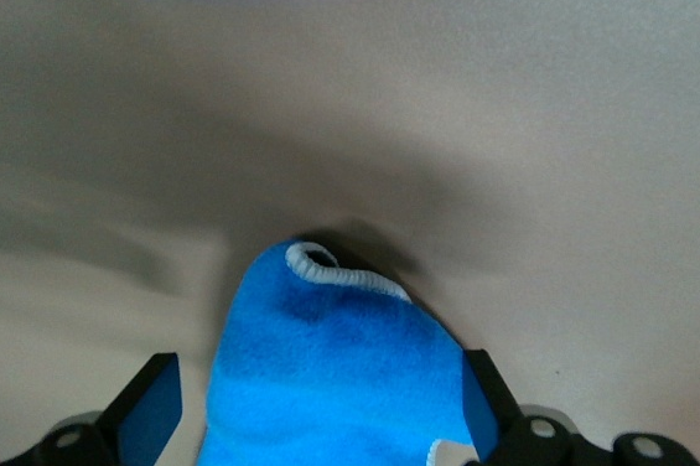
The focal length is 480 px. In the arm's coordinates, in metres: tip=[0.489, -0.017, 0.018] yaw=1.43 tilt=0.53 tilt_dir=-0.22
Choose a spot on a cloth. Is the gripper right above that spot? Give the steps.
Cloth: pixel (328, 378)
Going straight down, the gripper lands at: (323, 357)
Offset right in the image ≈ 0.003 m
Offset up in the image ≈ 0.007 m, ignoring height (the point only appears below the landing spot because of the viewpoint)
Image right, in the arm's axes = (cos(yaw), sin(yaw)) = (cos(1.43), sin(1.43)) = (0.140, 0.990)
Image up, in the arm's axes = (-sin(yaw), cos(yaw)) = (-0.990, 0.140)
Move = offset right · image right + offset up · image up = 0.003 · (0.140, 0.990) + 0.007 · (-0.990, 0.140) = (-0.007, 0.004) m
New position = tip + move = (0.489, -0.017) + (-0.007, 0.004) = (0.482, -0.013) m
Length of the move = √((-0.007)² + 0.004²) = 0.008 m
Lined up (within 0.02 m)? 0.008 < 0.02, so yes
